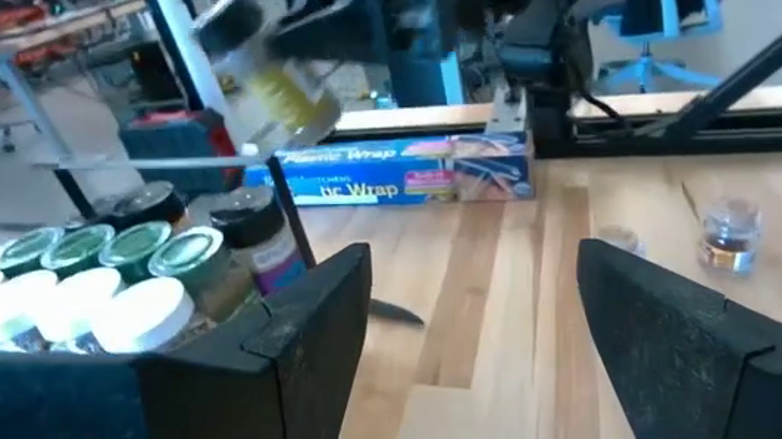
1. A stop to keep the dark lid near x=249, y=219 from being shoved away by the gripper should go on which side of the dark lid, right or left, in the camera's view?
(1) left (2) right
1
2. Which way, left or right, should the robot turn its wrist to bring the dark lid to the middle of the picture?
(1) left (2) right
1
